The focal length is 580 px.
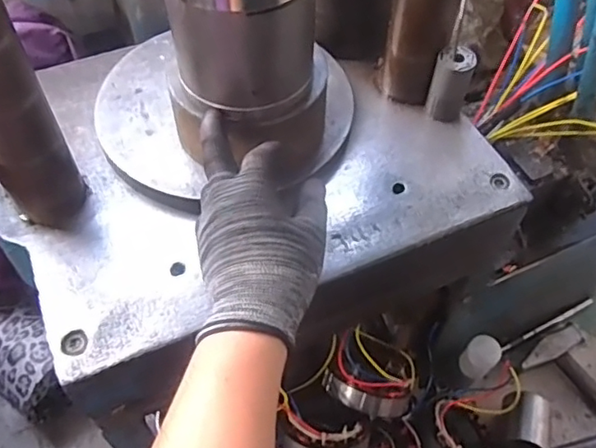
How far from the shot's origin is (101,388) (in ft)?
1.593

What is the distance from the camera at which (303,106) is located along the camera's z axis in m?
0.510

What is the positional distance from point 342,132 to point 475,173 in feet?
0.463

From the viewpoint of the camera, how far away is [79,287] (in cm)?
50.2

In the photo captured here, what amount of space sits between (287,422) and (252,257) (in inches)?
14.83

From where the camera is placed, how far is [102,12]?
41.76 inches

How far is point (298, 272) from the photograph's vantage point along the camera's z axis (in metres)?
0.406

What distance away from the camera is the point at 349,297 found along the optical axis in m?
0.852

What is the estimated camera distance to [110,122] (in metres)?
0.581

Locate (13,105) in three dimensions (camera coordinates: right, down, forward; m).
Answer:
(-0.216, -0.090, 0.436)

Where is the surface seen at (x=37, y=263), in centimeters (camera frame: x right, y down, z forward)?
(-23.3, 3.5, 51.5)

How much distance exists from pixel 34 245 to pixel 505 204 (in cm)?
44.5

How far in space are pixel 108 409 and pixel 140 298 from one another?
0.106 m

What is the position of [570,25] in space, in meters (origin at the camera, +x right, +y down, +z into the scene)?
(0.304, -0.221, 0.637)

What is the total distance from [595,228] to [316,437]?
0.462m

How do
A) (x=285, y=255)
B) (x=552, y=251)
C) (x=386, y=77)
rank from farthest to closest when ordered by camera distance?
(x=552, y=251) → (x=386, y=77) → (x=285, y=255)

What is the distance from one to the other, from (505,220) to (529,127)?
0.555ft

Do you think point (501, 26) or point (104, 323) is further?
point (501, 26)

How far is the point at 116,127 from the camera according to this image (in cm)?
57.9

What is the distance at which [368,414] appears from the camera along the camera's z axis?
29.57 inches

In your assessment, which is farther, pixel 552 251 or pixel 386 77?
pixel 552 251

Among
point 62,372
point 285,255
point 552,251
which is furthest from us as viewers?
point 552,251

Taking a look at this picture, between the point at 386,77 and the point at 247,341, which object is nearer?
the point at 247,341
